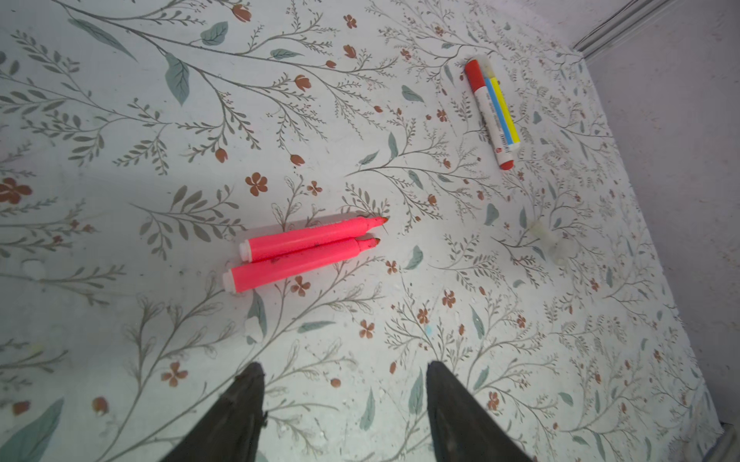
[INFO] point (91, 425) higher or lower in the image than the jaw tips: lower
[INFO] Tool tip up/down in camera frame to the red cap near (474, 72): up
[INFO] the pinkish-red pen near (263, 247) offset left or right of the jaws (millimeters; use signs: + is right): -56
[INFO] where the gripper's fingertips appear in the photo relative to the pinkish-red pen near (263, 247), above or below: below
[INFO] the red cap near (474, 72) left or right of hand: right
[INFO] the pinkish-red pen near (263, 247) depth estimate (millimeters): 176
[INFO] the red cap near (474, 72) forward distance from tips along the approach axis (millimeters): 335
